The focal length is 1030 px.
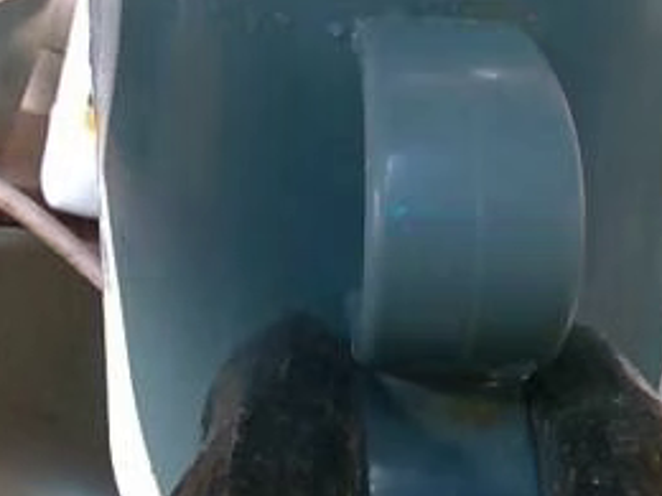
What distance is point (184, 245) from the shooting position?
10.9 cm

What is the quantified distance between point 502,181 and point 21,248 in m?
0.400

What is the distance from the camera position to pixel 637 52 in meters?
0.102

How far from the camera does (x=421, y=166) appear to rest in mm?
76

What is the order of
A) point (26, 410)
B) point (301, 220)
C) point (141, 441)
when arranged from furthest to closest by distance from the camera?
point (26, 410)
point (141, 441)
point (301, 220)

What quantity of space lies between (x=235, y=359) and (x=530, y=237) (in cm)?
3.3

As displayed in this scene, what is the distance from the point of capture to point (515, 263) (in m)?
0.075

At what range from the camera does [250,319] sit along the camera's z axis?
10.4 centimetres

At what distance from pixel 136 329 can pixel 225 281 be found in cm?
2.0

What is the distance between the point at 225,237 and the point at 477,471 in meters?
0.039

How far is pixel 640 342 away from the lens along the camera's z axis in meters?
0.119

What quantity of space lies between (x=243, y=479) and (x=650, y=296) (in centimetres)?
6.5

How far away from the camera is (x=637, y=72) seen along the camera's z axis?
0.337ft

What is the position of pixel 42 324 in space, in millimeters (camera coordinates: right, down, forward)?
(-129, 34, 458)

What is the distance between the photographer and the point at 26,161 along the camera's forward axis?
0.469m

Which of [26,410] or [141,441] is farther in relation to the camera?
[26,410]

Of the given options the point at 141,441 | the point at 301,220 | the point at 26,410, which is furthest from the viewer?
the point at 26,410

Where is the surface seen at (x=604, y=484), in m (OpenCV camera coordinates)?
(0.019, 0.016, 0.070)

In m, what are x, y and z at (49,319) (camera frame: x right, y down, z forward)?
(-0.126, 0.032, 0.458)

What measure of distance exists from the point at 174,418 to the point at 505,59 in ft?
0.190

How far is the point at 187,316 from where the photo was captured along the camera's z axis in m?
0.111
